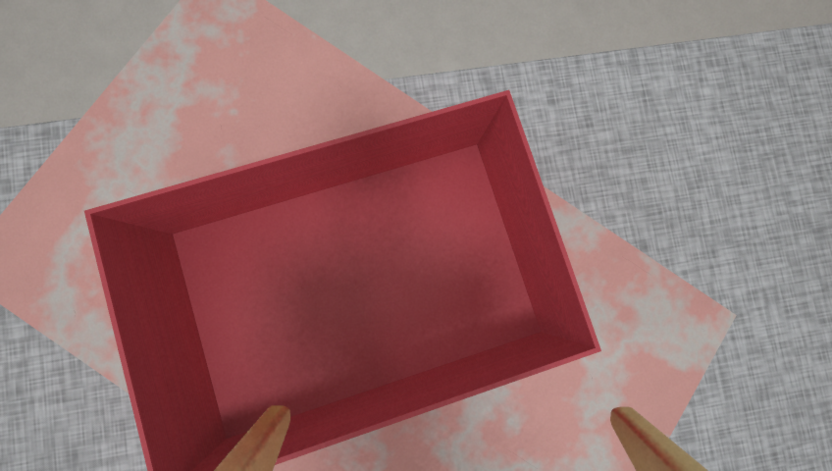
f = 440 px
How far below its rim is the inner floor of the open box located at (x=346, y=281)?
86mm.
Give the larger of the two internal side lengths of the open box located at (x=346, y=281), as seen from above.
230mm.
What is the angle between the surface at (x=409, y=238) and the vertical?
90 deg.
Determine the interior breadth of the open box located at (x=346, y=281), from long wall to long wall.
146mm.
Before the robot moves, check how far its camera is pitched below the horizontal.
82 deg.
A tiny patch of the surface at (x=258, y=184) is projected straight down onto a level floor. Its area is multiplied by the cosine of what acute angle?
90 deg.
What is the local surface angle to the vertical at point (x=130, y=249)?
0 deg.
